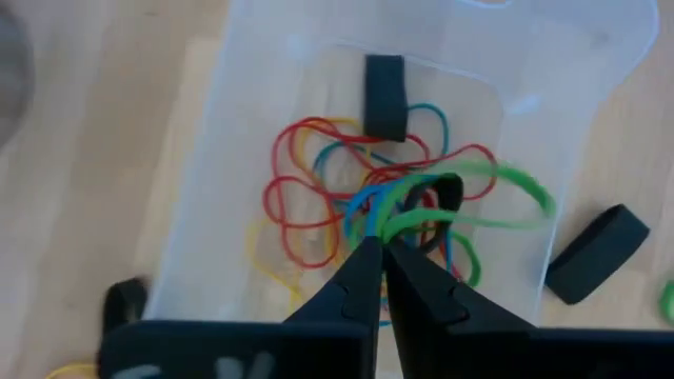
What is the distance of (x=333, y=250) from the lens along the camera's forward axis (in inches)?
7.24

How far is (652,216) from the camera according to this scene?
188mm

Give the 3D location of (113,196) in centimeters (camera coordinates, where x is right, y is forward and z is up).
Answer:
(-12.8, 19.1, -0.2)

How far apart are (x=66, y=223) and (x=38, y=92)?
0.255ft

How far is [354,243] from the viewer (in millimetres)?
168

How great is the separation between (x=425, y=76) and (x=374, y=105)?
50 mm

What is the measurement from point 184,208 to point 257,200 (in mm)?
42

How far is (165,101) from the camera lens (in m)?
0.193

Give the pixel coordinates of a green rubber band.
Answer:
(464, 200)

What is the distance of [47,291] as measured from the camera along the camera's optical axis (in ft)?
0.621

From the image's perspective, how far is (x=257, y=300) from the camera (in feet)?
0.614

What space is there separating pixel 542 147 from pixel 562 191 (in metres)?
0.027

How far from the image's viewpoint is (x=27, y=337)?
0.618ft

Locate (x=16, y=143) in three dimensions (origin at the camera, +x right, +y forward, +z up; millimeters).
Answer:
(-185, 193, 28)

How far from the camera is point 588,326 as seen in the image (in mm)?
187
